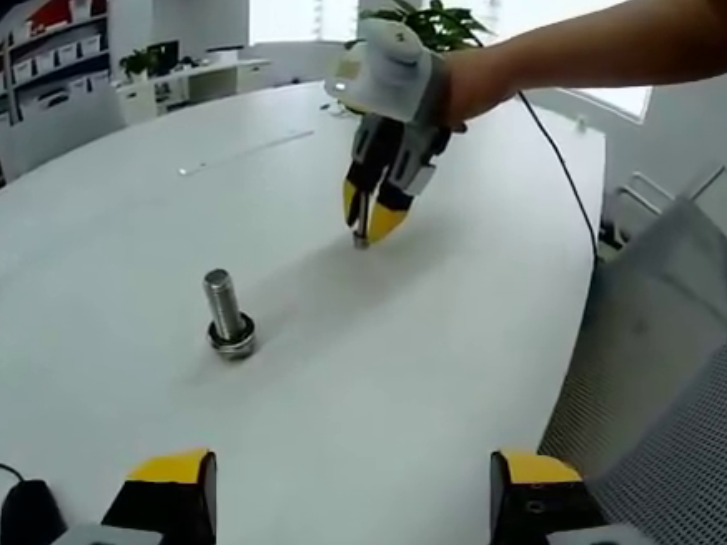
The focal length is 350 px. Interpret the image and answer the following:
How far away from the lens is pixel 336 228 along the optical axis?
0.388 meters

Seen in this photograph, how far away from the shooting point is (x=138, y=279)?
11.63 inches

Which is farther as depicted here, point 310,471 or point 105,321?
point 105,321

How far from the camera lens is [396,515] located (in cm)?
16.2

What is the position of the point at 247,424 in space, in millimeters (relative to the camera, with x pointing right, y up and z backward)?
(-73, -95, -199)

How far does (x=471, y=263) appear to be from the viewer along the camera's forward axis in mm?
360

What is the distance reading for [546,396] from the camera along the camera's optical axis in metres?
0.233

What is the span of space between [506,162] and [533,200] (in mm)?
184

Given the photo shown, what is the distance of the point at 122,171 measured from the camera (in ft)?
1.730

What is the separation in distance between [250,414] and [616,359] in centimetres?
30.1

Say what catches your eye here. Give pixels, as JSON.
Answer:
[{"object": "mesh chair", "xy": [674, 379]}]

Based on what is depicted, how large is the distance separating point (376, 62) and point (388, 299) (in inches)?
7.54

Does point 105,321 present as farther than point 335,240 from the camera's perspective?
No

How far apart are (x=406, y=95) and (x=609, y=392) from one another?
0.277 metres

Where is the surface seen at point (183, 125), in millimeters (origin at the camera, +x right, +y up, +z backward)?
(-454, 391, -769)

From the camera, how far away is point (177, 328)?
0.254 meters

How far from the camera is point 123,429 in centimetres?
17.8

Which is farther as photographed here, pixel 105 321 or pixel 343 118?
pixel 343 118
